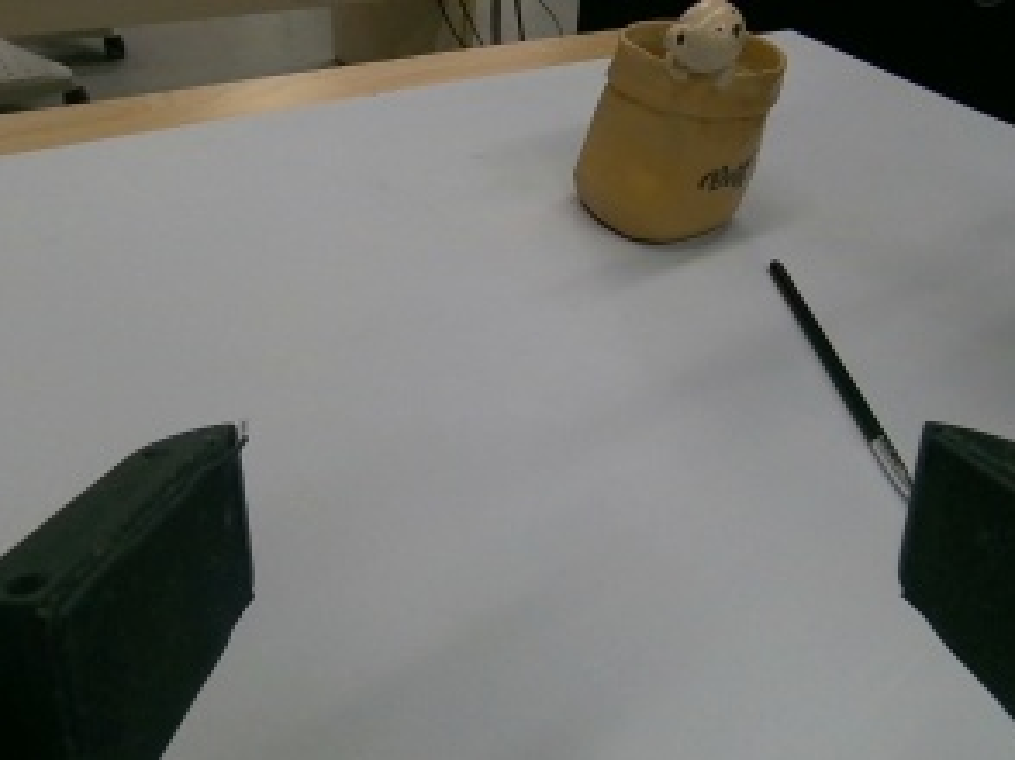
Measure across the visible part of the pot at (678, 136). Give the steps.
True size ≈ 7.7 cm
Edges: (598, 105), (759, 159)
Size in pixels = √((759 − 598)² + (159 − 105)²) = 170 px
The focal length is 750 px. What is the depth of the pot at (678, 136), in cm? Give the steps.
Depth = focal length × true size ÷ size in pixels = 750 × 7.7 ÷ 170 = 34.0 cm
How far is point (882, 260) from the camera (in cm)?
36.2
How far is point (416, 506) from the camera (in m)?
0.23
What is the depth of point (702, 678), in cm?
19.4
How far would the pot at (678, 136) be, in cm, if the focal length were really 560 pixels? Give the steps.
Depth = focal length × true size ÷ size in pixels = 560 × 7.7 ÷ 170 = 25.4 cm
